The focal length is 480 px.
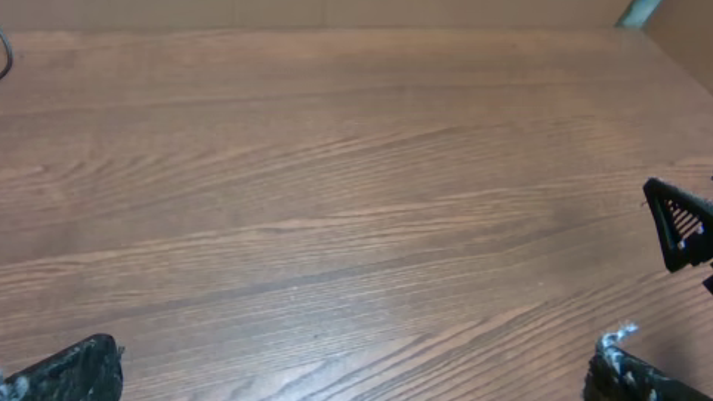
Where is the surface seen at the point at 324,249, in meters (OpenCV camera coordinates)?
(-0.035, 0.054, 0.532)

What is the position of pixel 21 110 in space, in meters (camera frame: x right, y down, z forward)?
(-0.397, -0.107, 0.565)

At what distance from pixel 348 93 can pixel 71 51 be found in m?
0.381

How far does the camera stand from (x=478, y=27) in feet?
2.976

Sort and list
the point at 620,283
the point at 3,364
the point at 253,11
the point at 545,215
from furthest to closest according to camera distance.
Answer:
1. the point at 253,11
2. the point at 545,215
3. the point at 620,283
4. the point at 3,364

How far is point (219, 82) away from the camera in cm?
66.5

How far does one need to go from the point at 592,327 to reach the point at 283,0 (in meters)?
0.626

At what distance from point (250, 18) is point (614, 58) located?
27.76 inches

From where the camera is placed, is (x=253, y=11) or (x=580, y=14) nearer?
(x=253, y=11)

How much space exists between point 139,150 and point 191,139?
2.37 inches

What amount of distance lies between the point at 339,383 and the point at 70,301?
259 millimetres

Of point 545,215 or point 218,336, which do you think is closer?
point 218,336

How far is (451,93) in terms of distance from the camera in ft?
2.483

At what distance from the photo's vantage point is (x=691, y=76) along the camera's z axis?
964mm

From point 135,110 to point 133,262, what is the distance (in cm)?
22.3

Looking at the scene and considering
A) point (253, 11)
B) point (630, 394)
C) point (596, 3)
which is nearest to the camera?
point (630, 394)

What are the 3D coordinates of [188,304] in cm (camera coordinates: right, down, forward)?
(-16.1, 9.9, 46.2)

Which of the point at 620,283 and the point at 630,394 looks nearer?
the point at 630,394

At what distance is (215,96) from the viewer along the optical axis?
64.6 cm

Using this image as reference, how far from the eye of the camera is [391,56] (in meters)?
0.788

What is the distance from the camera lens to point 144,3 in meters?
0.676

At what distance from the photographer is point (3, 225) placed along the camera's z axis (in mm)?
472

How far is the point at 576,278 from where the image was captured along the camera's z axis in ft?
1.891
